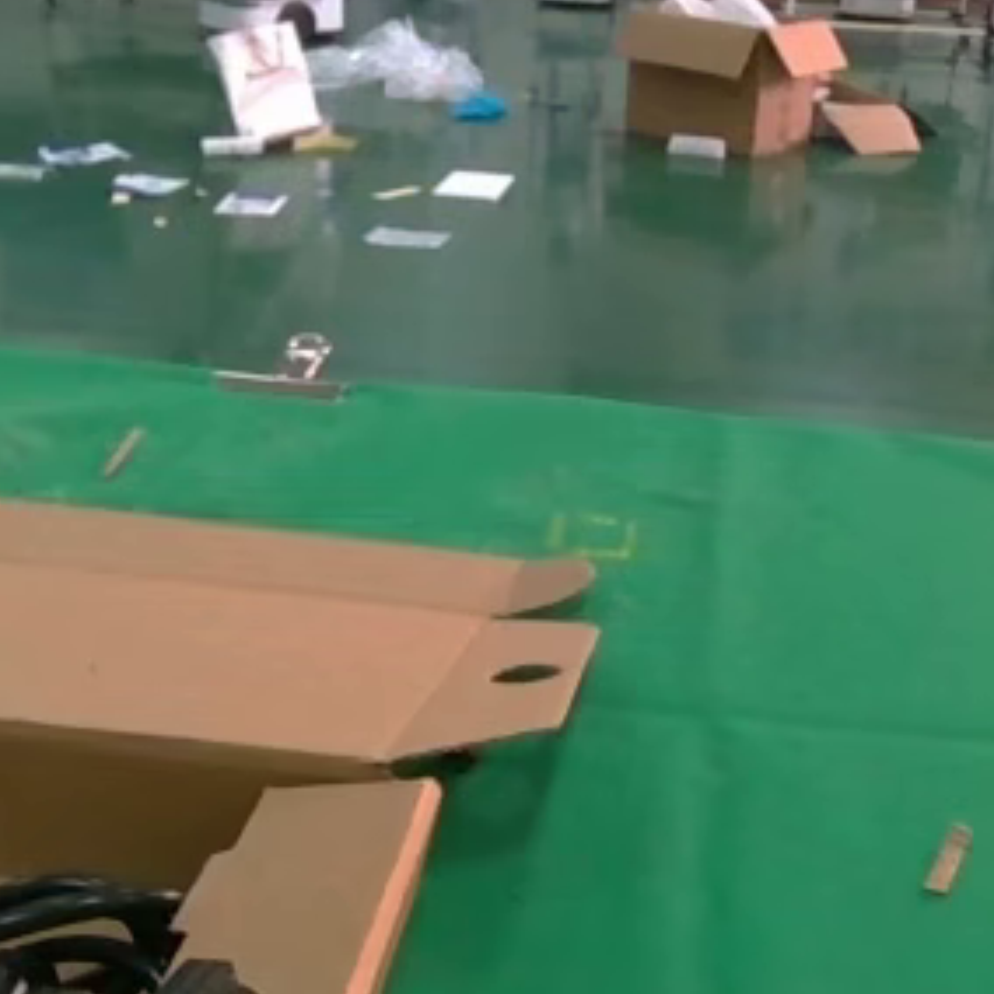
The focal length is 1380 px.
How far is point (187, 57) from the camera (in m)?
4.791
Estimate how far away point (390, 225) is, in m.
3.399
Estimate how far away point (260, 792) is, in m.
0.397
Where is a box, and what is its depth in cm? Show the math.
Position in the image: (726, 82)
Edge pixels: (629, 78), (814, 91)
Apparent size = sqrt((814 - 629)^2 + (91 - 78)^2) = 185 px
Real size: about 56.8 cm
Distance from the camera = focal length * real size / apparent size = 1380 * 56.8 / 185 = 423.7 cm
